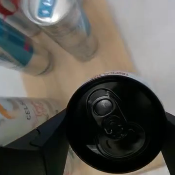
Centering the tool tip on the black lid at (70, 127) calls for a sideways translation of 2.7 cm to the left.
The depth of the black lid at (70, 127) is 9.3 cm.
